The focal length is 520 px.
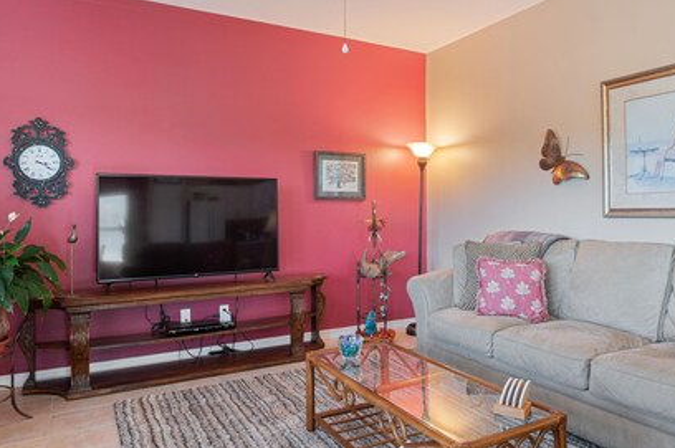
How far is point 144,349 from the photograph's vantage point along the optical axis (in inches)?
158

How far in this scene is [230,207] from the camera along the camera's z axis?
4024mm

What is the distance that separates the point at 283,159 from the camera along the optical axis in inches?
176

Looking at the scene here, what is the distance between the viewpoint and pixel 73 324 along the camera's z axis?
338 centimetres

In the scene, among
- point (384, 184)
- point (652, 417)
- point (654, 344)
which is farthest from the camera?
point (384, 184)

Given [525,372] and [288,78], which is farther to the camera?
[288,78]

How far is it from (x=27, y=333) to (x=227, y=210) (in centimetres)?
148

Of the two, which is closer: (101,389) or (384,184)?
(101,389)

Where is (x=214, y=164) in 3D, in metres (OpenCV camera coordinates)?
(-0.97, -0.48, 4.19)

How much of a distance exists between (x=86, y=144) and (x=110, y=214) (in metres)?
0.57

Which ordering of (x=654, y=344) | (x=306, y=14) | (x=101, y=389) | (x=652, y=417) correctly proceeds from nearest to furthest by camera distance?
(x=652, y=417) → (x=654, y=344) → (x=101, y=389) → (x=306, y=14)

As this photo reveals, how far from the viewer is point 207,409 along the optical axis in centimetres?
316

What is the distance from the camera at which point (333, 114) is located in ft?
15.3

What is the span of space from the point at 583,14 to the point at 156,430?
3.73 m

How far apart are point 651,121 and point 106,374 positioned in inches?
156

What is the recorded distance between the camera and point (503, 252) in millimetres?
3470

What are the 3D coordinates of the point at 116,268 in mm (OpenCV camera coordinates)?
(-1483, 293, 3649)

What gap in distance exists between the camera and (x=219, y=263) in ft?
13.1

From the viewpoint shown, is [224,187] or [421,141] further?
[421,141]

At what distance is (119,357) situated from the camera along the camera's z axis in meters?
3.94

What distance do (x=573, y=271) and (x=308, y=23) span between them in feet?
9.35

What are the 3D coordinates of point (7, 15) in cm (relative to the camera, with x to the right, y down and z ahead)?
(-217, -138, 351)

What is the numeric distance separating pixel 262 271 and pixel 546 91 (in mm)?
2587
